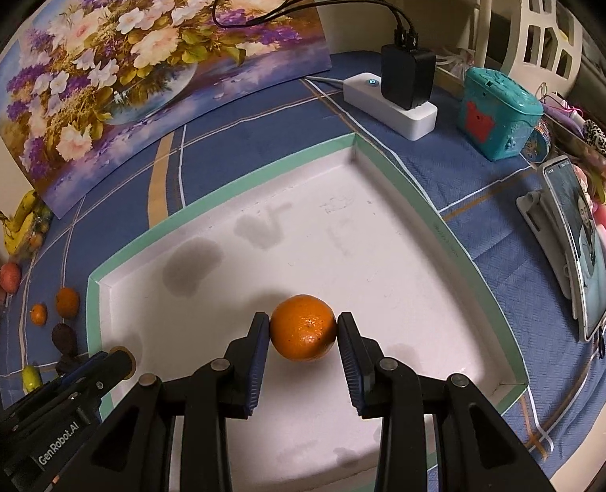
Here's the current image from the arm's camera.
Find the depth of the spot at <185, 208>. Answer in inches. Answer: About 7.1 inches.
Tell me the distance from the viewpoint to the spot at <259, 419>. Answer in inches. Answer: About 5.0 inches.
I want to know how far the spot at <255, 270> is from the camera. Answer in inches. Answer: About 6.9 inches.
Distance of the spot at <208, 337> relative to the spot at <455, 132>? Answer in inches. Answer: About 12.5 inches.
